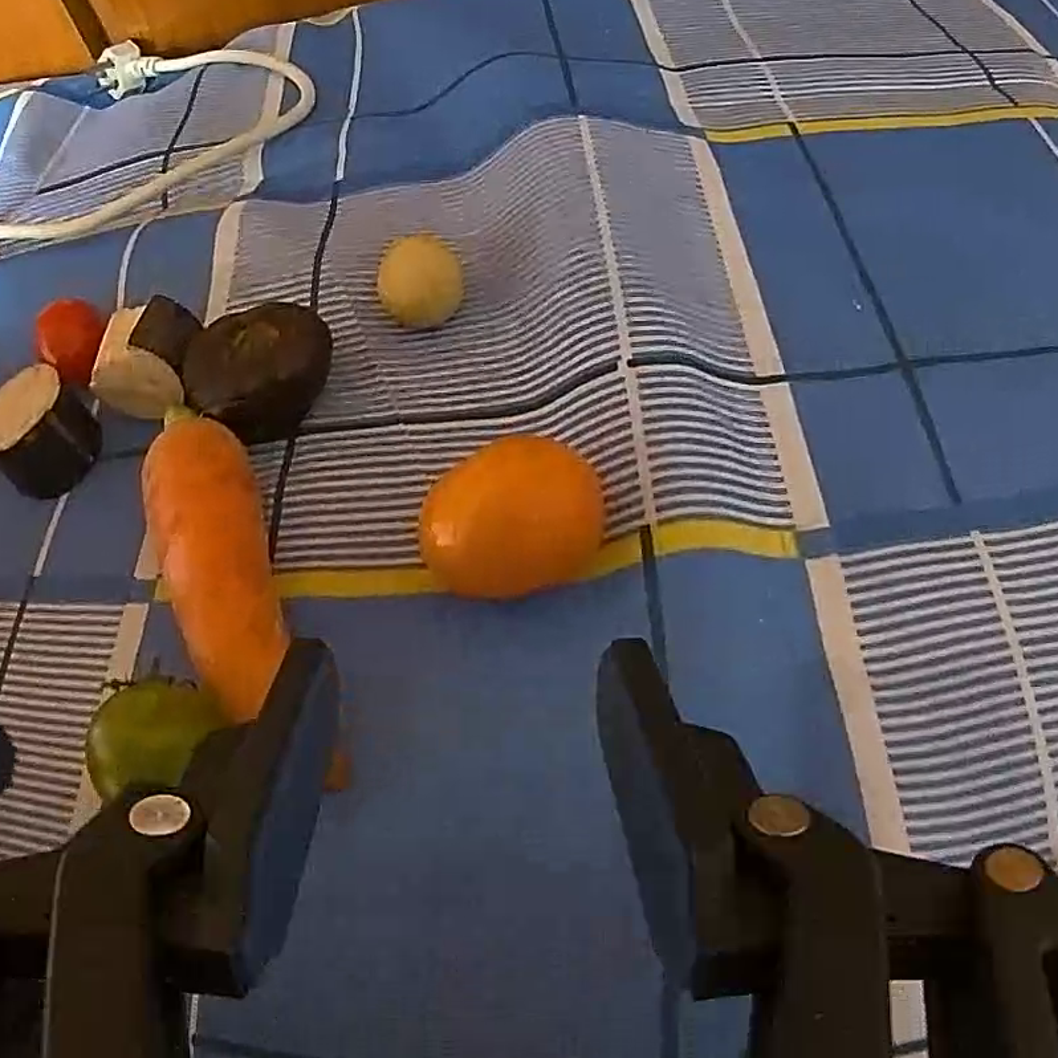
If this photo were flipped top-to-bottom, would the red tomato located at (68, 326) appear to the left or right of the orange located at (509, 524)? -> left
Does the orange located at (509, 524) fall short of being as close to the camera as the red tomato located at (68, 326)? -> no
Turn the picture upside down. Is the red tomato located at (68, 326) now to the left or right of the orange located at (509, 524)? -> right
